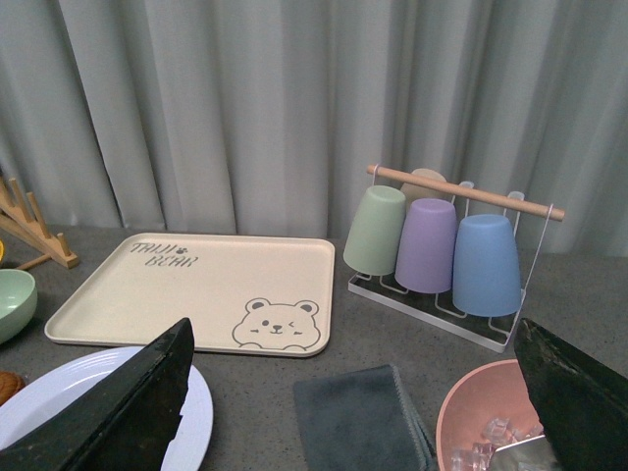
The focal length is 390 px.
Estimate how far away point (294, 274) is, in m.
0.641
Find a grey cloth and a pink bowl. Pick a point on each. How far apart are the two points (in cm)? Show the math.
Grey cloth: pixel (359, 421), depth ≈ 39.6 cm
Pink bowl: pixel (490, 421), depth ≈ 35.5 cm
Gap in the image plane ≈ 11.6 cm
Depth gap = 39.6 − 35.5 = 4.1 cm
Straight-line distance = √(gap in the image plane² + depth gap²) = √(11.6² + 4.1²) = 12.3 cm
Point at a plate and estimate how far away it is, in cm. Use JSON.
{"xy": [59, 393], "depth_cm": 40.9}
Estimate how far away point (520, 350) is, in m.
0.098
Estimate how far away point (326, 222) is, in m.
0.744
